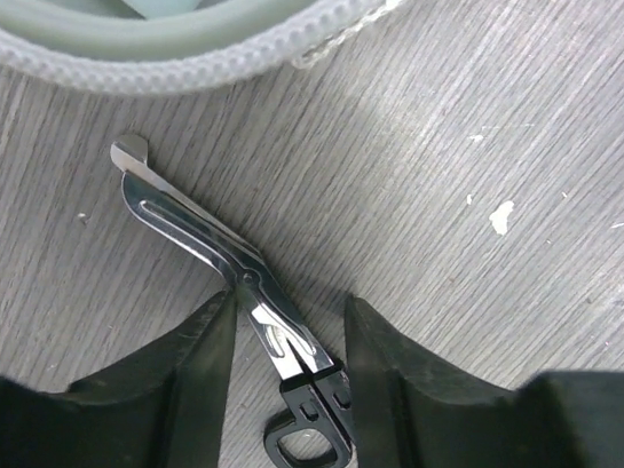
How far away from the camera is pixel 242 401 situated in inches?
6.48

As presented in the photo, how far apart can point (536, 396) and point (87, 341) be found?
0.154m

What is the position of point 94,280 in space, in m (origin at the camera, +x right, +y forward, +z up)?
(-0.072, 0.145, -0.016)

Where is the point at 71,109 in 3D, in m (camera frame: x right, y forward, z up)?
(-0.068, 0.126, 0.036)

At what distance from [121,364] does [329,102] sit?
8.7 cm

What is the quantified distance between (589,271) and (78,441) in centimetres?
15.7

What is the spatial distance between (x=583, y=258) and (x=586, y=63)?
0.060 metres

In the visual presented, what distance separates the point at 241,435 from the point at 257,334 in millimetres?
48

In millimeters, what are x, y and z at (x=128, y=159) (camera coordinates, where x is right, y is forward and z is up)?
(-54, 131, 22)

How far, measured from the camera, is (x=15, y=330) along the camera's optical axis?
150 millimetres

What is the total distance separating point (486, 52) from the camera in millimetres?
125

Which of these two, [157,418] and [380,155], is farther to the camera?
[380,155]

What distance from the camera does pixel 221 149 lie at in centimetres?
13.1

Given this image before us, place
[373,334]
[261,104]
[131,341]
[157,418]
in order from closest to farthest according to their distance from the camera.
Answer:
1. [157,418]
2. [373,334]
3. [261,104]
4. [131,341]

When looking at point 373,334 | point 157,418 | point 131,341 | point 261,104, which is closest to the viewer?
point 157,418

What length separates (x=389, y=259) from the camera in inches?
5.75

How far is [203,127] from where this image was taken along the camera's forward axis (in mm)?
129

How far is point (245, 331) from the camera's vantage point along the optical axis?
0.154m

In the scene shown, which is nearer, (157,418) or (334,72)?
(157,418)

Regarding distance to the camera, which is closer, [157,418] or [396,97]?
[157,418]

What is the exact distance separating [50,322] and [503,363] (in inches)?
6.33

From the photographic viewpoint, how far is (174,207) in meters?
0.136

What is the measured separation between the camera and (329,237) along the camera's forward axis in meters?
0.143
